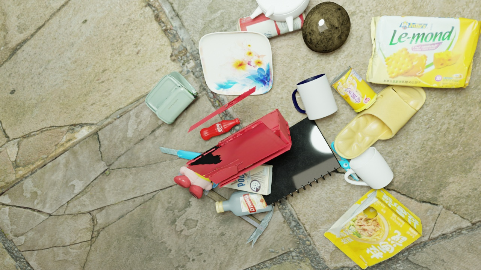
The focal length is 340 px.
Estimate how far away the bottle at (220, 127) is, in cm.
98.8
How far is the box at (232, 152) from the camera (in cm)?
84.9
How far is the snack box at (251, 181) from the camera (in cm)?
98.4
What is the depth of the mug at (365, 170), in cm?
92.2
